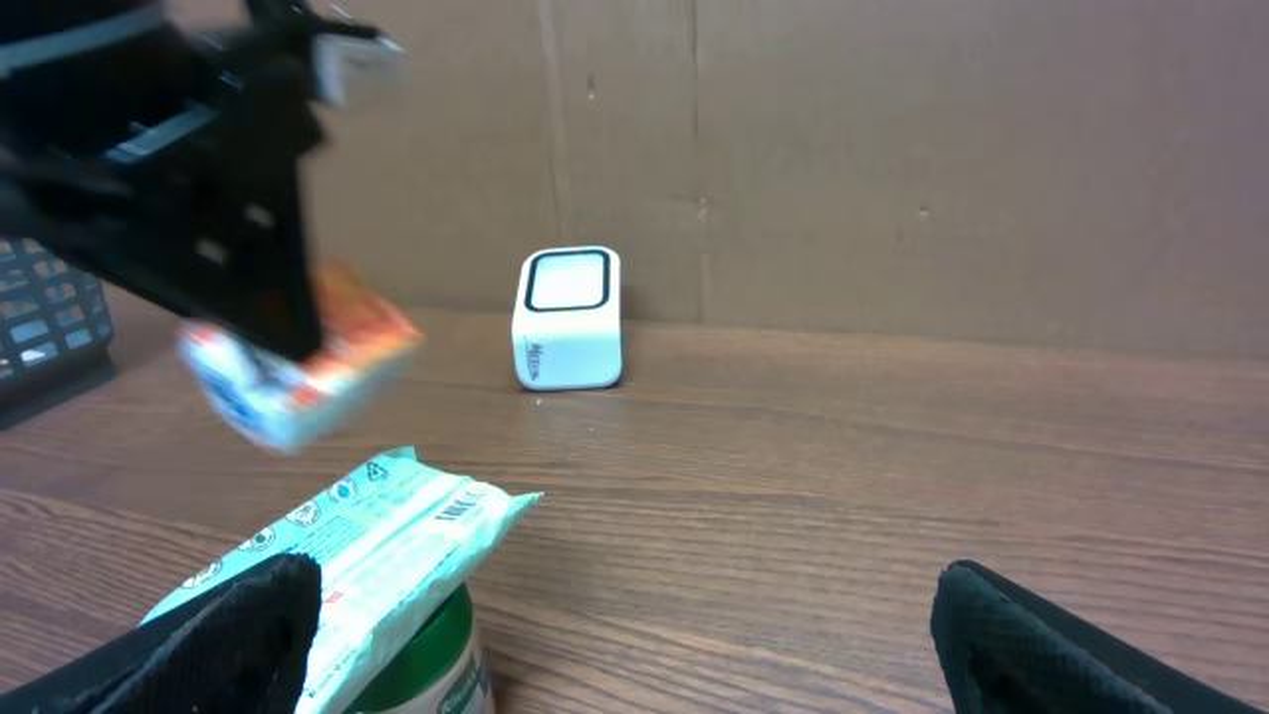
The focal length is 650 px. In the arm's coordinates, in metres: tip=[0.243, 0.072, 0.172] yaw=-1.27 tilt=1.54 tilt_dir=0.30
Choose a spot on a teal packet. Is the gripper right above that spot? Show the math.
Teal packet: pixel (403, 526)
Where the gripper would land: below the image
Offset right in the image ≈ -0.087 m
Offset up in the image ≈ 0.110 m
Image right, in the arm's axes = (cos(yaw), sin(yaw)) = (cos(-1.27), sin(-1.27)) = (0.296, -0.955)
Image up, in the arm's axes = (-sin(yaw), cos(yaw)) = (0.955, 0.296)
Move = offset right × image right + offset up × image up = -0.087 × (0.296, -0.955) + 0.110 × (0.955, 0.296) = (0.079, 0.116) m
Target = tip + move = (0.243, 0.072) + (0.079, 0.116) = (0.322, 0.188) m
Length of the move = √(0.079² + 0.116²) = 0.140 m
Lined up (within 0.02 m)? 0.140 ≥ 0.02, so no
